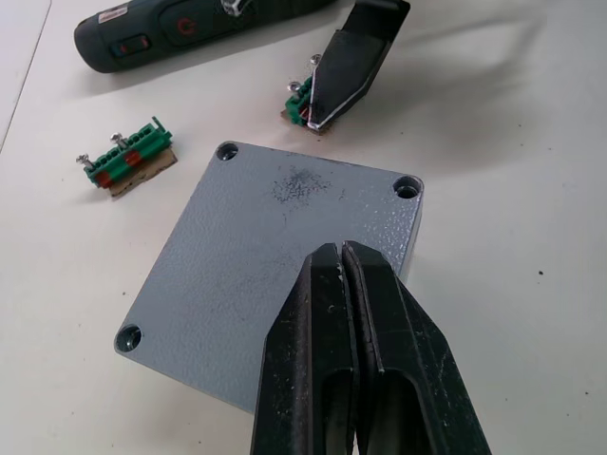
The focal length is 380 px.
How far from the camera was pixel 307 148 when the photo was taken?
0.20m

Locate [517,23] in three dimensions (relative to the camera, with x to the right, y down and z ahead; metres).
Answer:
(0.119, -0.113, 0.203)

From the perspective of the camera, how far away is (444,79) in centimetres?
19.7

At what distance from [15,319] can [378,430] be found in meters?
0.21

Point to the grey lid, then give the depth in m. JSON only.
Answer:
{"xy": [271, 236], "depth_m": 0.114}

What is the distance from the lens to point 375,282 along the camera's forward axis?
7.4cm

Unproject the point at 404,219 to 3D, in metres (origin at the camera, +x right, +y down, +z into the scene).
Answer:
(0.029, -0.002, 0.109)

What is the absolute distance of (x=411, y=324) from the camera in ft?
0.21

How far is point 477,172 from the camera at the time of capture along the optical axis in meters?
0.17

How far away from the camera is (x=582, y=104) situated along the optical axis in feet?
0.57

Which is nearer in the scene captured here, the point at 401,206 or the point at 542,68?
the point at 401,206

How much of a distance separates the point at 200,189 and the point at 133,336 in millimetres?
51

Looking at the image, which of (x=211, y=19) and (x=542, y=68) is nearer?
(x=542, y=68)

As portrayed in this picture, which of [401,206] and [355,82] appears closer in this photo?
[401,206]

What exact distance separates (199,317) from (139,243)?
0.11 meters

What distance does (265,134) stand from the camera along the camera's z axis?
208 millimetres

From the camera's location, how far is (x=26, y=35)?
31.8cm

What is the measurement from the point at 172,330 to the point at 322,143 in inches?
4.91
